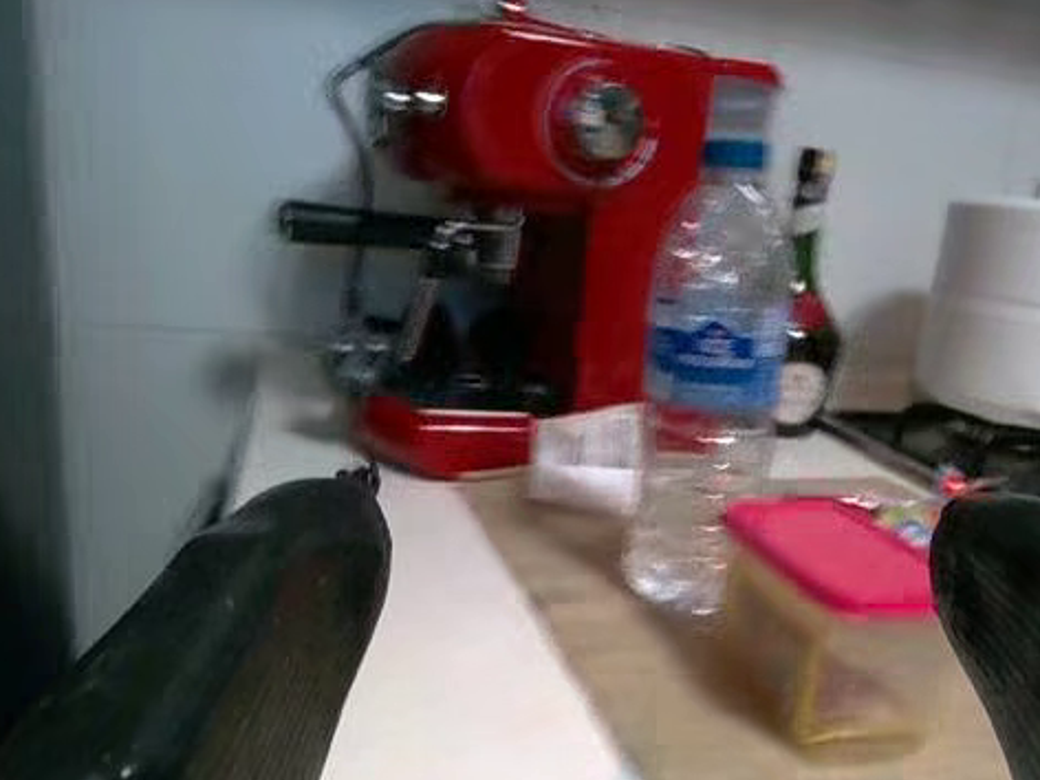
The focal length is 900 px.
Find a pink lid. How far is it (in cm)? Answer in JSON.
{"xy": [822, 543], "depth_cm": 33.6}
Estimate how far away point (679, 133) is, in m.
0.543
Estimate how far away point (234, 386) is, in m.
0.716
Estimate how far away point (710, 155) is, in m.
0.380
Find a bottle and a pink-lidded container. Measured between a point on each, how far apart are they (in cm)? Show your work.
Bottle: pixel (814, 340), depth ≈ 74.5 cm
Pink-lidded container: pixel (833, 631), depth ≈ 30.4 cm
Offset across the image ≈ 17.3 cm
Depth offset = 74.5 - 30.4 = 44.1 cm
Straight-line distance = √(offset across the image² + depth offset²) = √(17.3² + 44.1²) = 47.4 cm
